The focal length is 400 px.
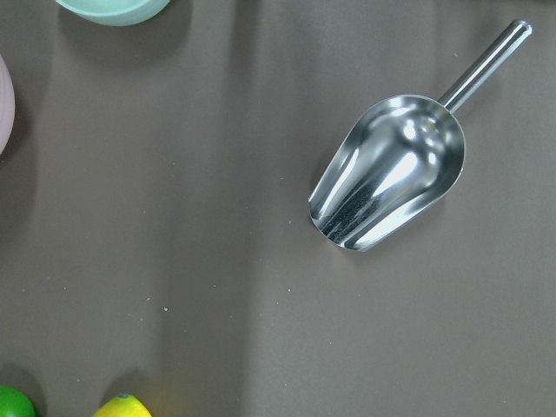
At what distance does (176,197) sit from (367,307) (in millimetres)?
209

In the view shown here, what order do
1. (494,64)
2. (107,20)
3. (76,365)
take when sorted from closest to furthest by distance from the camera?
(494,64), (107,20), (76,365)

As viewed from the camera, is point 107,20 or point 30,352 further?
point 30,352

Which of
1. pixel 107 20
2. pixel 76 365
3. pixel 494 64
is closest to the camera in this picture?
pixel 494 64

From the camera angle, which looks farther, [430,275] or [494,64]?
[430,275]

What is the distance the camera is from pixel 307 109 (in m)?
0.387

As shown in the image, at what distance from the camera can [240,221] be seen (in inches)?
15.10

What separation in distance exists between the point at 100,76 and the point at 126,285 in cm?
20.7

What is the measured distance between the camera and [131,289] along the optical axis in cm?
38.4

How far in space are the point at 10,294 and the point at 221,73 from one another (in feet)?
0.974

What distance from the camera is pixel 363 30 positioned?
389 mm

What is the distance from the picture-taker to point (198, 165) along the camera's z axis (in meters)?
0.388

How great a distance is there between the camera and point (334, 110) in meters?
0.386

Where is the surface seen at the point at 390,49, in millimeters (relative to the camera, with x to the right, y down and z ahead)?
(107, -152, 387)

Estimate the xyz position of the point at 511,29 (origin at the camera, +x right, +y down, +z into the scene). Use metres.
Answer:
(0.190, -0.146, 0.328)

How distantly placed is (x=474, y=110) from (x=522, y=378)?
0.250m

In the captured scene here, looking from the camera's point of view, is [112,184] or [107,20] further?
[112,184]

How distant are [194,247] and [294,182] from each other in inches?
4.49

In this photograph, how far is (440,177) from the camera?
1.136 feet

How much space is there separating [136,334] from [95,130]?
20.2 cm

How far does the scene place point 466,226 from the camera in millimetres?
374

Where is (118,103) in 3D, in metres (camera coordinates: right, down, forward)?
(-0.158, -0.102, 0.395)

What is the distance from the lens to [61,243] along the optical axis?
389mm
